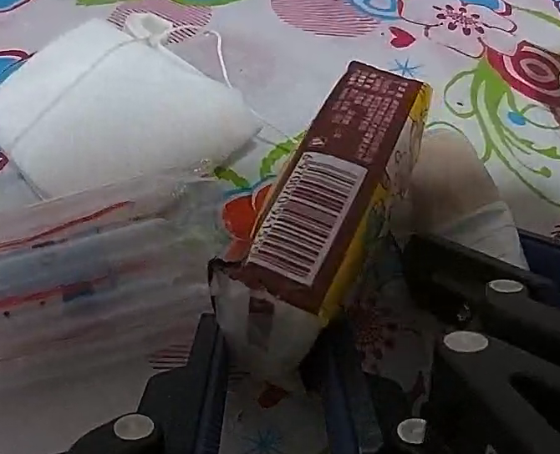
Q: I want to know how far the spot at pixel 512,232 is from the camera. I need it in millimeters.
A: 129 mm
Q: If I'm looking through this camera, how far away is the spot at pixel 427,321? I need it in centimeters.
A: 14.0 cm
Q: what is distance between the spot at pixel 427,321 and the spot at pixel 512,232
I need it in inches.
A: 1.4 in
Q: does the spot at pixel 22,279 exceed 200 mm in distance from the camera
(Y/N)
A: N
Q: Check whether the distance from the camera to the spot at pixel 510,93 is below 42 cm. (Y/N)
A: Y
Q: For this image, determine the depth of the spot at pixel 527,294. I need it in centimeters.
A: 9.3 cm
